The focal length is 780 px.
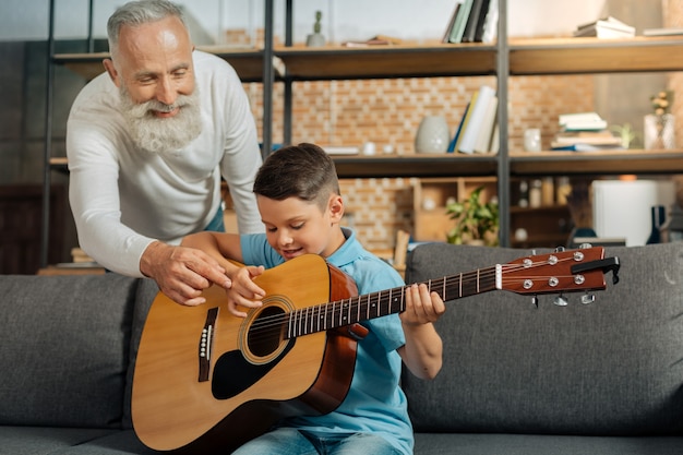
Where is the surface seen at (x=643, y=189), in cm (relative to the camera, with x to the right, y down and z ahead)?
(141, -18, 367)

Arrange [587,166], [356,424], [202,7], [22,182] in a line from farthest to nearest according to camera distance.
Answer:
[202,7] → [22,182] → [587,166] → [356,424]

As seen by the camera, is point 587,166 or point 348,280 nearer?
point 348,280

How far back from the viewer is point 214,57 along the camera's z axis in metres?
2.31

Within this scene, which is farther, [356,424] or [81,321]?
[81,321]

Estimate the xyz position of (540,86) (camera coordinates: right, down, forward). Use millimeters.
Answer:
(2007, -1419, 7906)

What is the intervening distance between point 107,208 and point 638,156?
2192 mm

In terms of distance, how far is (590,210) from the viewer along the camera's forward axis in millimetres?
4168

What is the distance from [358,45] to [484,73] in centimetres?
64

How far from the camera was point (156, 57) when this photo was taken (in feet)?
6.20

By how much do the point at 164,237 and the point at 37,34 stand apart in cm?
418

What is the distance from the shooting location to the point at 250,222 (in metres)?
2.25

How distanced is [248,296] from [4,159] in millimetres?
4392

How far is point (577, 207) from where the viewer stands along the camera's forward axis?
4.33 metres

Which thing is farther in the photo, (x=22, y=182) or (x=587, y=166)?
(x=22, y=182)

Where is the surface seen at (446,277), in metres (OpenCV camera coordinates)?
(0.17, 0.08, 1.27)

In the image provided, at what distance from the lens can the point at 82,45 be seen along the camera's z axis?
6293 mm

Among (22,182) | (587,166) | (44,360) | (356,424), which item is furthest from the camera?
(22,182)

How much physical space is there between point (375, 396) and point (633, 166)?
93.4 inches

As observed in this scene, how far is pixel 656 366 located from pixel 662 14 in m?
4.58

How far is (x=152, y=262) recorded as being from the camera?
5.39 ft

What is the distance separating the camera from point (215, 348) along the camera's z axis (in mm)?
1555

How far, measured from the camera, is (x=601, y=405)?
1665 mm
